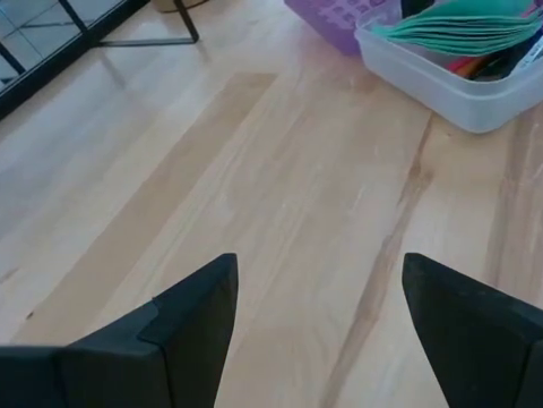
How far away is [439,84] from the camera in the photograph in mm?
211

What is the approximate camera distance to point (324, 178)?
227mm

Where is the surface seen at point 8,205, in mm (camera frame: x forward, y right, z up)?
(321, -224, -1)

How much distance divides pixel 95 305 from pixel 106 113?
0.231m

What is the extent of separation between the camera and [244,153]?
0.267 metres

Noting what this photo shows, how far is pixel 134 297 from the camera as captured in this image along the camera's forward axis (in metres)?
0.213

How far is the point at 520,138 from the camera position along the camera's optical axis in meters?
0.200

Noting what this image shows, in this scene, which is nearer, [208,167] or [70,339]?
[70,339]

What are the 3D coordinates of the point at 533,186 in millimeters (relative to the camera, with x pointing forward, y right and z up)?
(178, 133, 9)

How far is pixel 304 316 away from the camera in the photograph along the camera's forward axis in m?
0.172

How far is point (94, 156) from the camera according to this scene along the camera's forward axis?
33.0 cm

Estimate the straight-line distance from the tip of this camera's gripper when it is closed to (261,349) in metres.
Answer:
0.079

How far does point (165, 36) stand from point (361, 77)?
1.002 feet

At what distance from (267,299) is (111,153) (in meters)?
0.216

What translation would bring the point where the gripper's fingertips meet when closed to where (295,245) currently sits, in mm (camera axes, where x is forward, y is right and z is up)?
(92, -2, -3)

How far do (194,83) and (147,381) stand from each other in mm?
348

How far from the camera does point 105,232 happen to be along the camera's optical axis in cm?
25.8

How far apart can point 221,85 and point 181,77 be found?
62 mm

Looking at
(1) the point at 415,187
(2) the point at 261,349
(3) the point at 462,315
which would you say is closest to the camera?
(3) the point at 462,315

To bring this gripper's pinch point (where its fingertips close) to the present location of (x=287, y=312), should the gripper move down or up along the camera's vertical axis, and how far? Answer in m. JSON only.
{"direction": "down", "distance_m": 0.032}

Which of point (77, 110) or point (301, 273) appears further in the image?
point (77, 110)

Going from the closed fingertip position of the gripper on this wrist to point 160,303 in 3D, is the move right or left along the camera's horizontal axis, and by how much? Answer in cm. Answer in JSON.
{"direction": "left", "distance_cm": 3.8}

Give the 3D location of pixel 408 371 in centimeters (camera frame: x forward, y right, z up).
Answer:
(14.3, 5.5, -6.7)

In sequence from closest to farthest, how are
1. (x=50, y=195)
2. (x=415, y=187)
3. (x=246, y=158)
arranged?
(x=415, y=187) → (x=246, y=158) → (x=50, y=195)

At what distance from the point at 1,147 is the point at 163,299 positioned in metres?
0.430

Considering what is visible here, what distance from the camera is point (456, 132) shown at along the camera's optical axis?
21.8cm

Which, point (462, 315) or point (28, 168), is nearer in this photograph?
point (462, 315)
